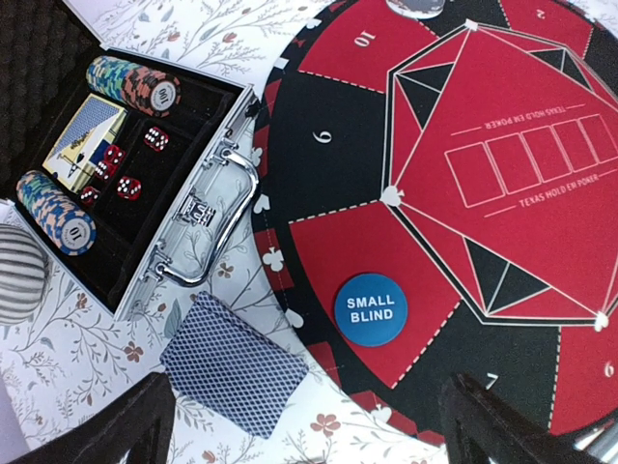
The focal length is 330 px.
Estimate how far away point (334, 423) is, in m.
0.20
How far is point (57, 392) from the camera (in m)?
0.24
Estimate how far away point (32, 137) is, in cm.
25.6
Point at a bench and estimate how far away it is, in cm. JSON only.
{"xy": [58, 387], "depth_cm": 23.7}
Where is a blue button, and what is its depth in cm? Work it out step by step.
Position in the image: (371, 308)
Endpoints: (371, 273), (371, 347)
Apparent span = 347 − 273 = 74 px
True span ≈ 5.0 cm
Depth = focal length × true span ÷ apparent span = 330 × 5.0 ÷ 74 = 22.3 cm
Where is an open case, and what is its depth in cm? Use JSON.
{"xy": [193, 213], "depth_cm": 22.3}
